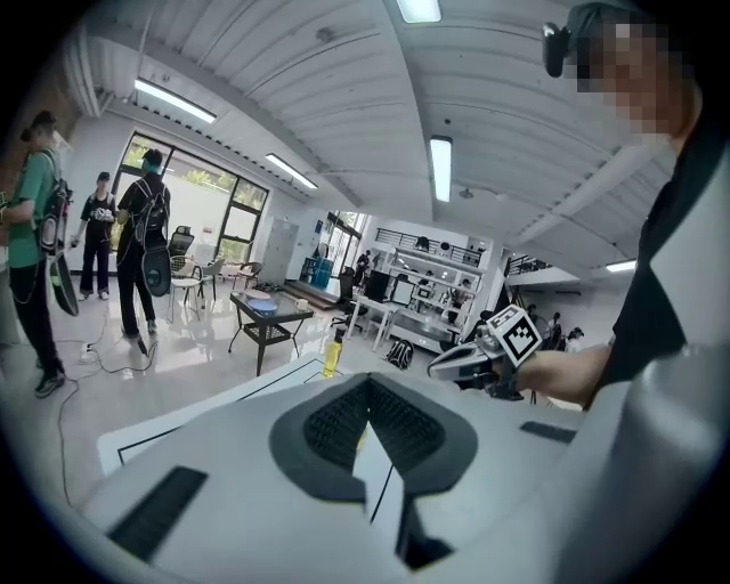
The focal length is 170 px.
From the camera, the spot at pixel column 318, row 307 is more distant than the spot at pixel column 397, row 130 by 2.35 meters.
From the lens, the spot at pixel column 210, row 237 is about 2.69 meters away.
Judging by eye, the spot at pixel column 463, row 243 is 5.10 meters from the camera.
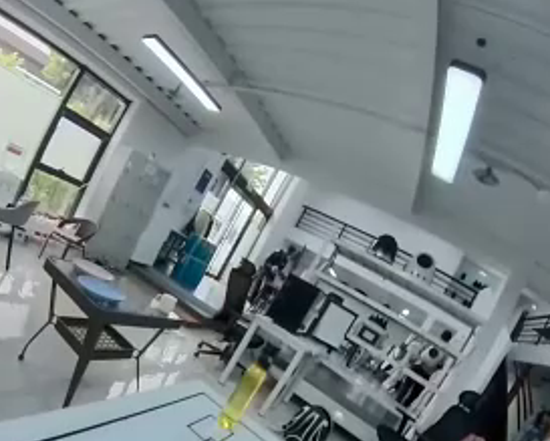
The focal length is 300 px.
From the camera, the spot at pixel column 97, row 148 is more distant than the spot at pixel column 164, row 381 by 2.26 meters.
From the lens, the spot at pixel column 327, row 166 is about 4.44 meters away.
Judging by eye, the spot at pixel column 452, row 411 is 2.30 meters from the camera.
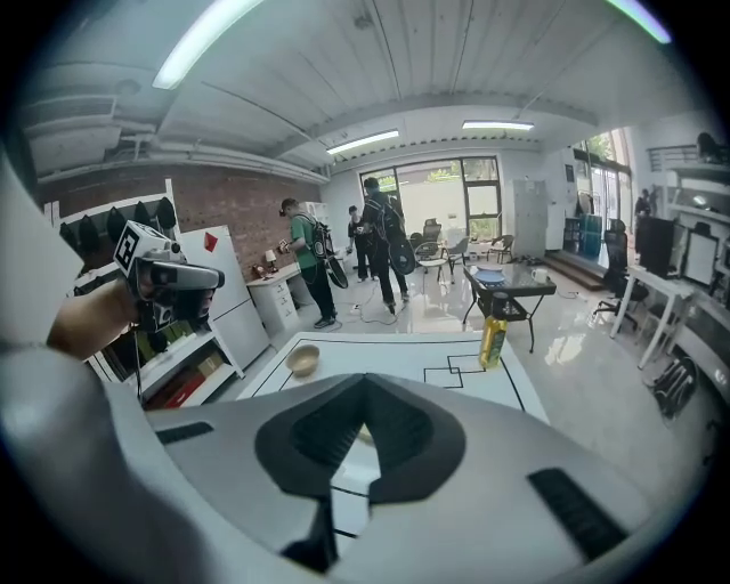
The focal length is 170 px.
From the camera, the spot at pixel column 461, row 224 is more distant than the spot at pixel column 384, row 235 by 1.73 meters.
From the lens, the spot at pixel column 420, row 250 is about 3.55 meters away.
Judging by eye, the spot at pixel column 269, row 170 is 2.35 meters from the camera.
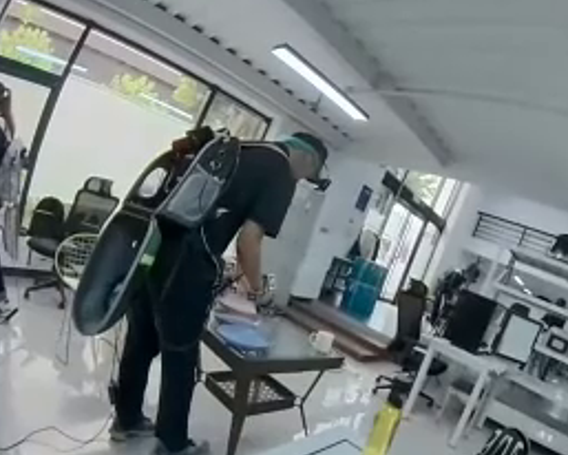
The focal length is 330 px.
From the camera, the spot at pixel column 454, row 246 is more distant than the spot at pixel column 467, row 60 by 2.01 meters.
From the lens, the spot at pixel column 286, row 336 is about 1.72 meters away.
Judging by eye, the spot at pixel column 469, row 89 is 2.73 meters from the camera.
